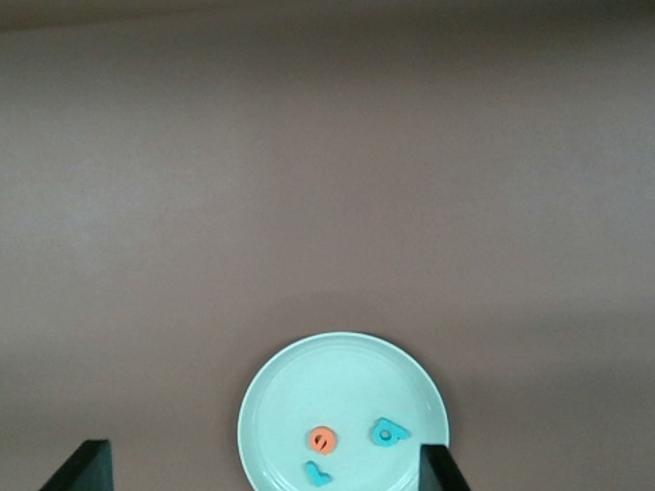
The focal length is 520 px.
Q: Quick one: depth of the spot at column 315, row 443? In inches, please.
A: 19.7 in.
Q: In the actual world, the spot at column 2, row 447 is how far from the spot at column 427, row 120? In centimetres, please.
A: 54.3 cm.
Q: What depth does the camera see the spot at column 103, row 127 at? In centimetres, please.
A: 51.3 cm.
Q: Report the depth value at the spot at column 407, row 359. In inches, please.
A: 19.1 in.
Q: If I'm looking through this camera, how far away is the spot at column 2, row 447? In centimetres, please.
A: 51.6 cm.
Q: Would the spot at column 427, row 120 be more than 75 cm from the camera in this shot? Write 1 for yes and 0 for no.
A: 0
